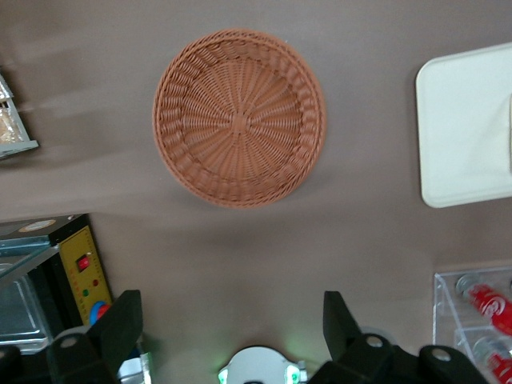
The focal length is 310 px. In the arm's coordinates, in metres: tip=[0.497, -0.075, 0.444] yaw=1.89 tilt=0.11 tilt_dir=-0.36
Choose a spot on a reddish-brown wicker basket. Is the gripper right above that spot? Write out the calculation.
Reddish-brown wicker basket: pixel (238, 108)
Going straight down, the gripper lands at: (266, 166)
Gap right in the image: about -0.050 m
Gap up in the image: about 0.105 m
Image right, in the arm's axes = (cos(yaw), sin(yaw)) = (cos(1.89), sin(1.89)) = (-0.314, 0.949)
Image up, in the arm's axes = (-sin(yaw), cos(yaw)) = (-0.949, -0.314)
Move = gap right * image right + gap up * image up = -0.050 * (-0.314, 0.949) + 0.105 * (-0.949, -0.314) = (-0.084, -0.080) m
Target = tip + move = (0.497, -0.075) + (-0.084, -0.080) = (0.413, -0.155) m
Distance to move = sqrt((-0.084)^2 + (-0.080)^2) = 0.116 m
Lined up (within 0.02 m)? 0.116 >= 0.02, so no
